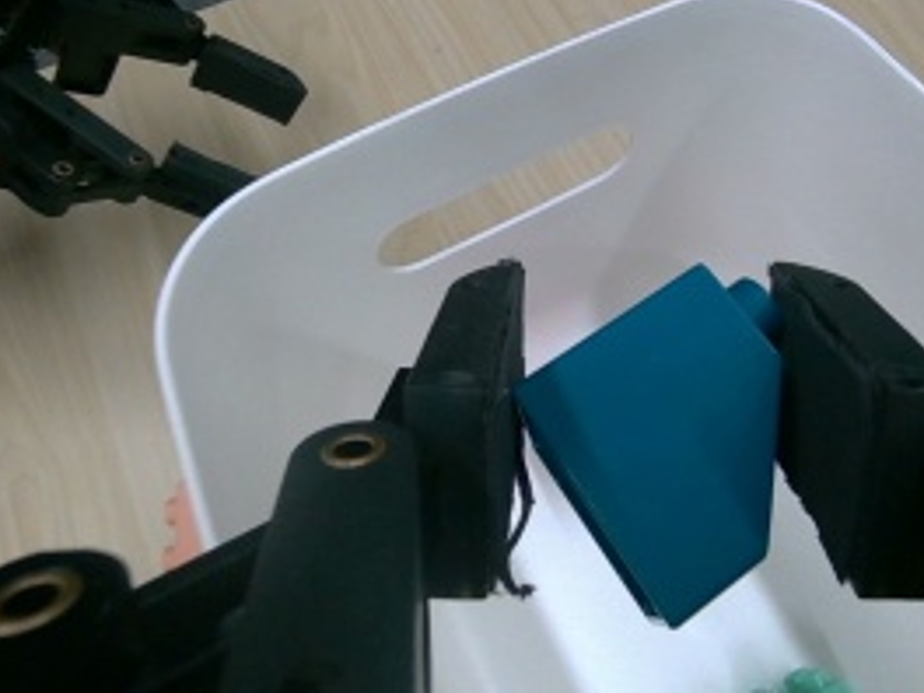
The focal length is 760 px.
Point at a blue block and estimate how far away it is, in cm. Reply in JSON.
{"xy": [649, 404], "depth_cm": 9.0}
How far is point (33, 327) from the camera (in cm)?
31.5
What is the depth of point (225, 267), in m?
0.173
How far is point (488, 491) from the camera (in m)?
0.074
